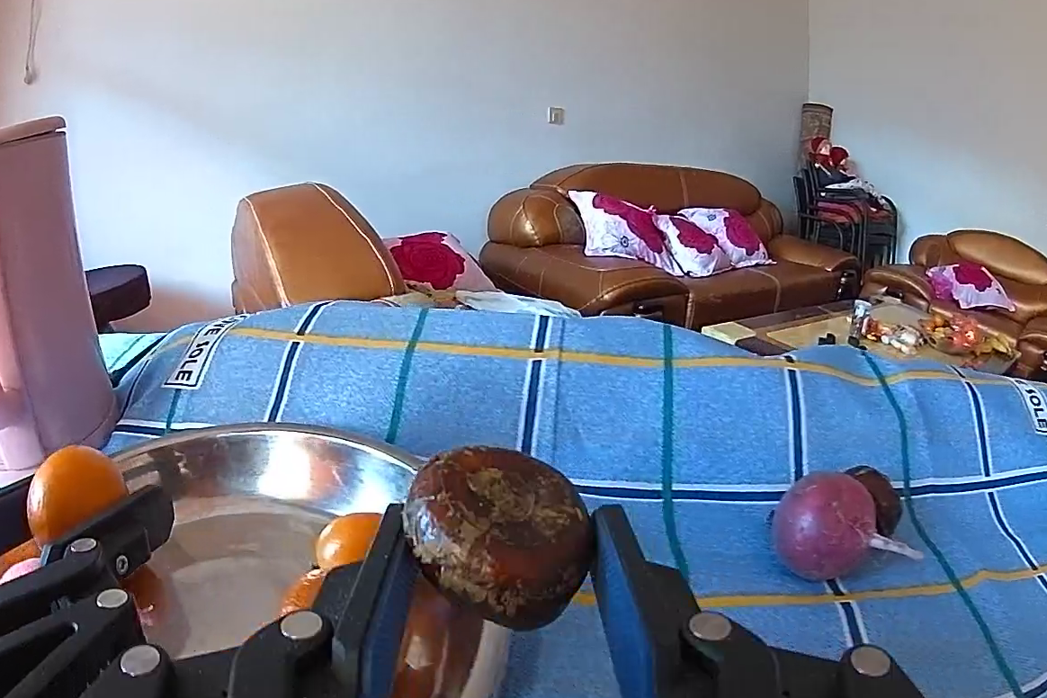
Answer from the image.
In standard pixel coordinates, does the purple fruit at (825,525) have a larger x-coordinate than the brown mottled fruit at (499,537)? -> yes
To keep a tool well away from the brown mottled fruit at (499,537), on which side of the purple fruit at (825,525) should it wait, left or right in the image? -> right
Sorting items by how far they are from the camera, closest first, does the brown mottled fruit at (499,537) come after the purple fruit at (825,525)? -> no
